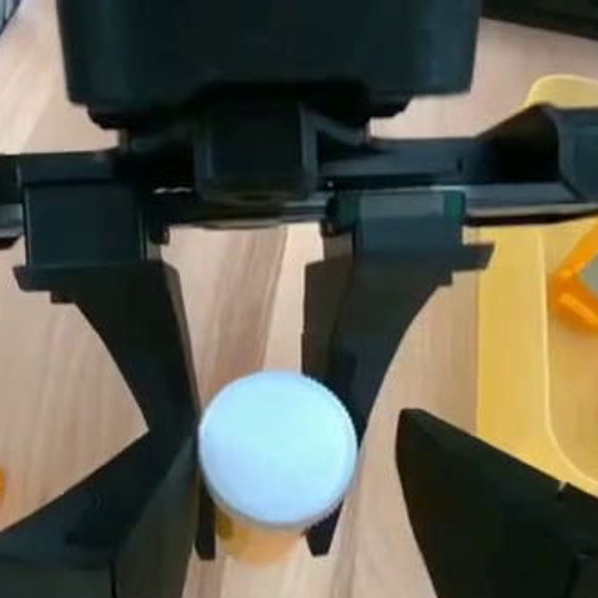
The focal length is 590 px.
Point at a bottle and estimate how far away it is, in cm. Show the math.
Position in the image: (277, 429)
Endpoints: (204, 482), (356, 446)
Span in pixels = sqrt((356 - 204)^2 + (482 - 446)^2) = 156 px
Actual span: about 2.4 cm
Depth = focal length * actual span / span in pixels = 590 * 2.4 / 156 = 9.1 cm
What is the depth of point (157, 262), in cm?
11.8
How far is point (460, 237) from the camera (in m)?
0.12
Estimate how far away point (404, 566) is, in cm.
22.0
